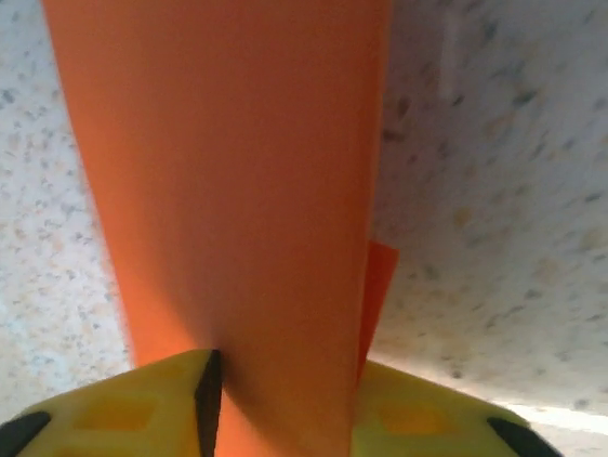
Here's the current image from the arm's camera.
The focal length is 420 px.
Input: Please report the left/right offset of the orange paper located at column 222, row 76 from the gripper.
Output: 0.9 cm left
Input: In the gripper frame, how far must I translate up or down so I'm aligned with the orange paper located at column 222, row 76?
Output: 6.0 cm up
Input: How far must you still advance to be level with the orange paper located at column 222, row 76?
Output: about 1.5 cm
